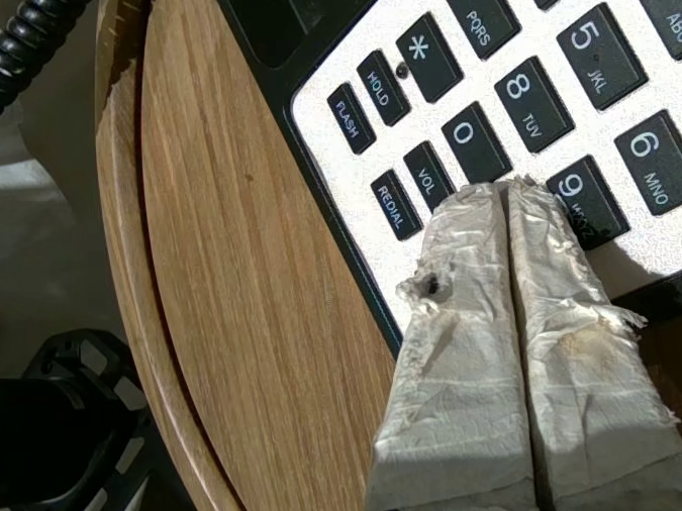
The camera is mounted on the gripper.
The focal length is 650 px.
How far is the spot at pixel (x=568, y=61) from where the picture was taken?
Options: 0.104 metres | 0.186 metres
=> 0.104 metres
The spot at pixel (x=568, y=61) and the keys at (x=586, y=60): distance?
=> 0.003 metres
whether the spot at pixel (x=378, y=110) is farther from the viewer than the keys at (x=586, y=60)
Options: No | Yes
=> Yes
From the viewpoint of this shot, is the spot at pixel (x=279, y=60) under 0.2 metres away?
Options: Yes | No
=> Yes
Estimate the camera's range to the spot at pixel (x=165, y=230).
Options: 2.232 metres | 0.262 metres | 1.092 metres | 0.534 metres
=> 0.262 metres
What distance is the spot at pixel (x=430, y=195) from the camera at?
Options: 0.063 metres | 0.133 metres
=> 0.133 metres
